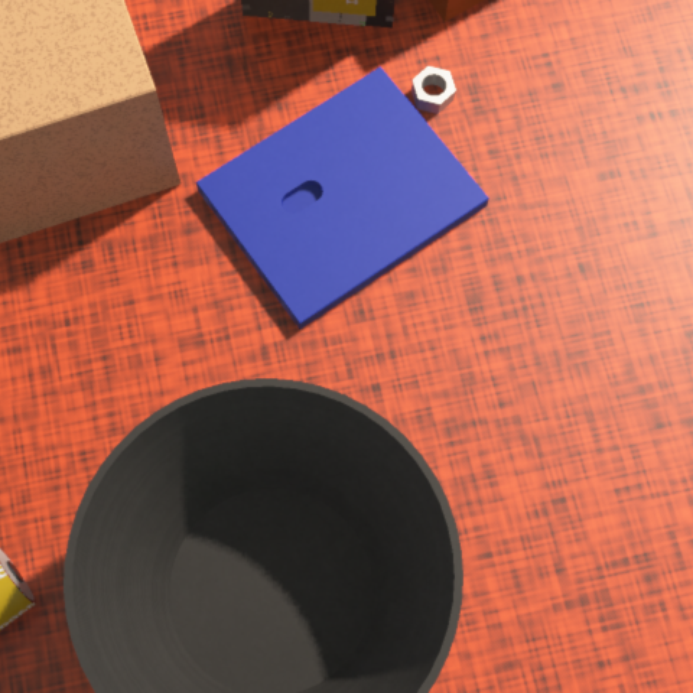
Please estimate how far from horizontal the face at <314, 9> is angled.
90 degrees.
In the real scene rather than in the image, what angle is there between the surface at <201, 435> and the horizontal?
68 degrees.
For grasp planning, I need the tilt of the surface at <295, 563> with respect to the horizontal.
0 degrees.
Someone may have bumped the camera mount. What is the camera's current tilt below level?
72 degrees.
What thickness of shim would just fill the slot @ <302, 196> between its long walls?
12 millimeters.
